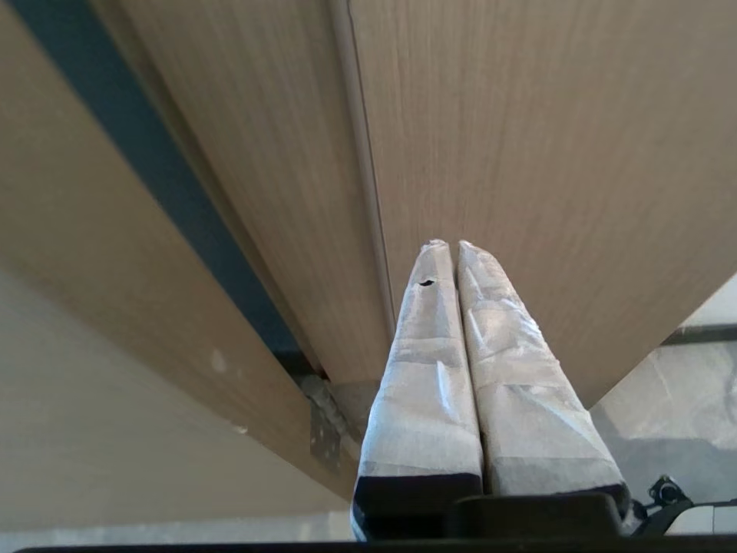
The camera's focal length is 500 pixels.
**Question:** Tell me which of pixel 700,201 and pixel 609,415 sits nearer to the lens. Reply in plain English.
**Answer:** That would be pixel 700,201.

**Question:** Camera-wise, pixel 730,222 or pixel 695,438, which is closer? Reply in plain English.
**Answer:** Pixel 730,222 is closer.

**Question:** Is the gap between the camera and pixel 699,381 smaller than 0.5 meters? Reply YES or NO.
**Answer:** NO

**Question:** What is the distance between the camera and pixel 667,359? Reply in plain English.
**Answer:** Its depth is about 0.724 meters.

**Question:** Camera distance of pixel 732,466? Reply in plain English.
**Answer:** It's 0.641 meters away.

